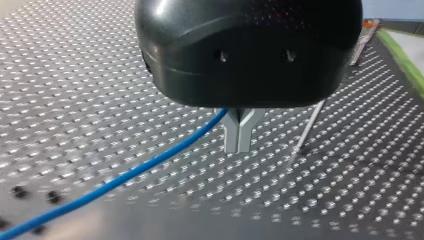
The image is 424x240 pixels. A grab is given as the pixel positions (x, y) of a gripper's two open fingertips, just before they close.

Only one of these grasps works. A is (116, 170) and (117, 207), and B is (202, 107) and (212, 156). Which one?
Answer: A

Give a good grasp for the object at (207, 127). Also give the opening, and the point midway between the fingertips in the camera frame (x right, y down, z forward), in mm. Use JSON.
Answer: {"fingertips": [[139, 158], [144, 201]], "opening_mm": 54, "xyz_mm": [-72, 48, 296]}

